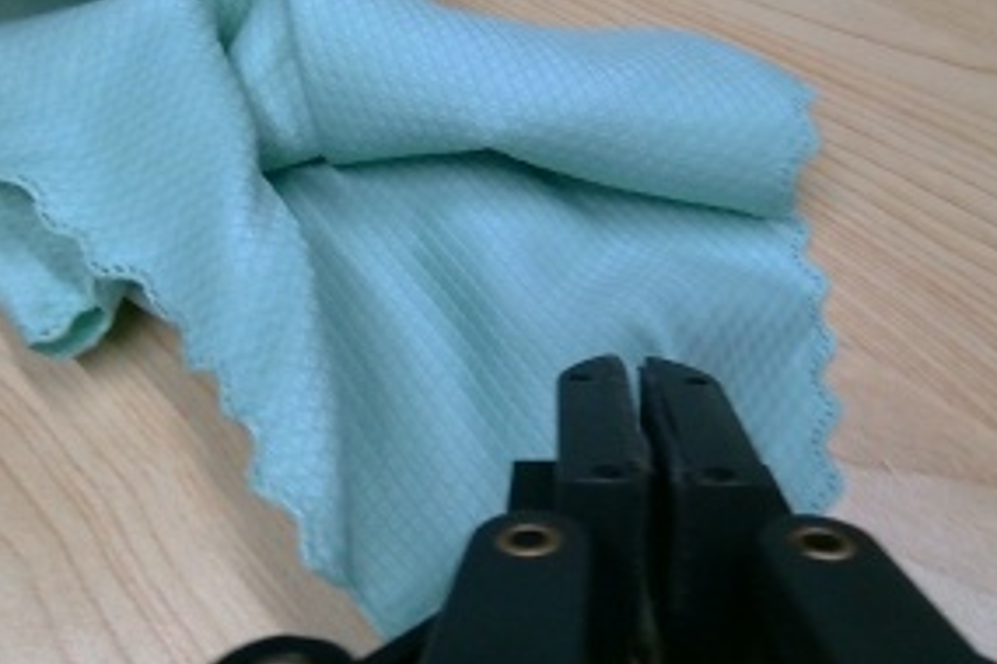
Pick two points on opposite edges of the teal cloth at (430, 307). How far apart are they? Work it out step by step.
Physical size ≈ 14.3 cm
Endpoints: (5, 307), (816, 307)
Size in pixels = 816 - 5 = 811 px
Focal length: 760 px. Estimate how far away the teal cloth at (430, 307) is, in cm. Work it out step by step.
Depth = focal length · physical size / size in pixels = 760 · 14.3 / 811 = 13.4 cm
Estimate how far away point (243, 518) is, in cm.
12.5
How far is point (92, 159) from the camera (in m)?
0.13
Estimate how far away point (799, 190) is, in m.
0.16
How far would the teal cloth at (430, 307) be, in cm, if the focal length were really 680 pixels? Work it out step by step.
Depth = focal length · physical size / size in pixels = 680 · 14.3 / 811 = 12.0 cm
